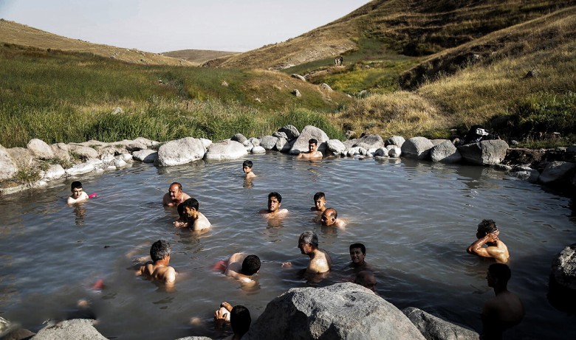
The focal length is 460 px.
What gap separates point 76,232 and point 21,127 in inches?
310

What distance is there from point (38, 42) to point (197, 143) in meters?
72.6

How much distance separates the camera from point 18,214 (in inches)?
434

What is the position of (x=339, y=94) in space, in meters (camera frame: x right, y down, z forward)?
(4.58, -6.72, 40.81)

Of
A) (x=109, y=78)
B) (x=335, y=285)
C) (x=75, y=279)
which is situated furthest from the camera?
(x=109, y=78)

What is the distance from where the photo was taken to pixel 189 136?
1875 cm

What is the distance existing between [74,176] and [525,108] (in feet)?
56.5

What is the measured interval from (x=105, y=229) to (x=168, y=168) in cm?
622

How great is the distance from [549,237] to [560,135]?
8795 mm

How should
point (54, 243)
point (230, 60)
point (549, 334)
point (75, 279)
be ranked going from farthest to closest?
point (230, 60)
point (54, 243)
point (75, 279)
point (549, 334)

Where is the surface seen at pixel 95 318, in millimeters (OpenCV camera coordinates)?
(-2679, 2077, 6367)

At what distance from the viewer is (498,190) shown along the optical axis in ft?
42.4

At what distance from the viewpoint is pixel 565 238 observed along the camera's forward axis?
30.1 feet

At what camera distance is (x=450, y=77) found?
30594mm

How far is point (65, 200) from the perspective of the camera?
12164 millimetres

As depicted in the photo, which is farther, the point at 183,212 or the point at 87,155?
the point at 87,155

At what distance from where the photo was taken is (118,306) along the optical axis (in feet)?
22.0

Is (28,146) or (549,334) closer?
(549,334)

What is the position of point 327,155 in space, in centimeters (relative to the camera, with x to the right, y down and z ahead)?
(162, -61, 1878)

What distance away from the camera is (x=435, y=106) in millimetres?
24484

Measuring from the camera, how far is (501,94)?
22.3 meters

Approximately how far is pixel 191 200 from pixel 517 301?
21.1 feet

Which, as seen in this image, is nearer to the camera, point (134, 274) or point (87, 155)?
point (134, 274)
